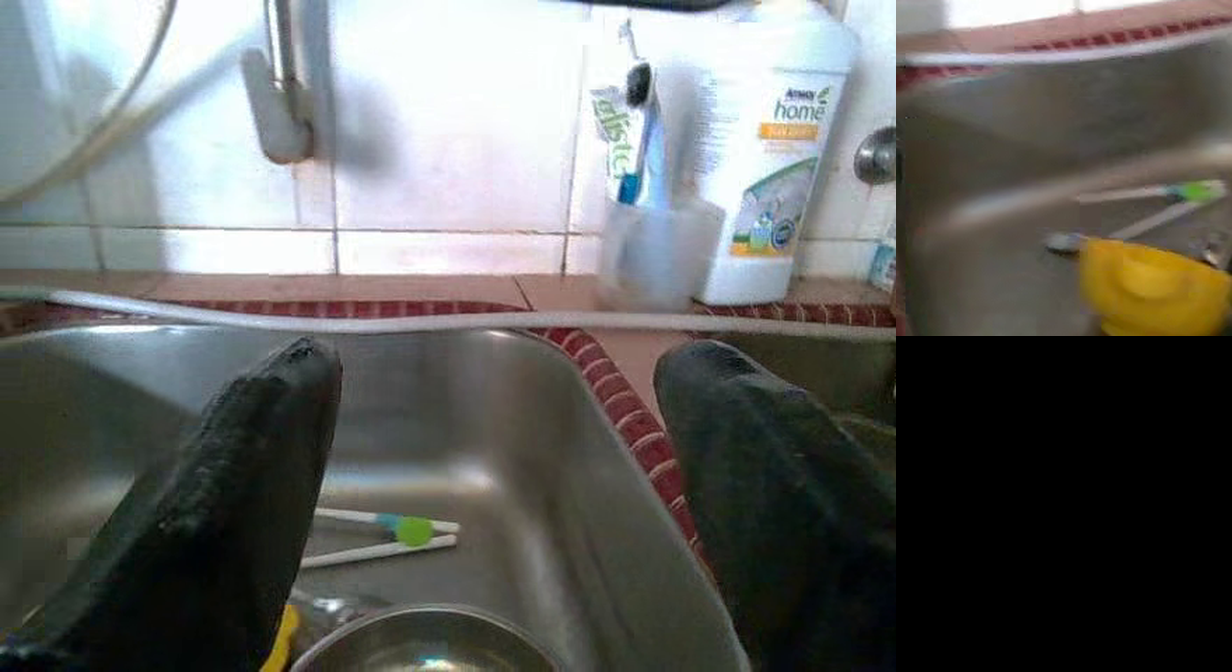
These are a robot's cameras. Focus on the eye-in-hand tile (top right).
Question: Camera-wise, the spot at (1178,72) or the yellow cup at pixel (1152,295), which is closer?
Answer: The yellow cup at pixel (1152,295)

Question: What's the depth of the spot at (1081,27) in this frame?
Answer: 50.3cm

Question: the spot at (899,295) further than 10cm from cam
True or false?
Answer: True

